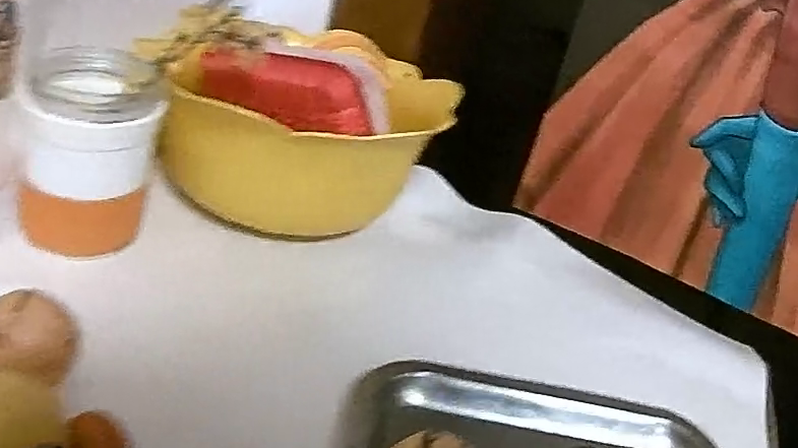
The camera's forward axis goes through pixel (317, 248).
Prompt: Using a camera-centered coordinate system with x right, y down, z forward, where is the white-and-orange jar, in cm?
Response: (-12.4, -5.2, 39.6)

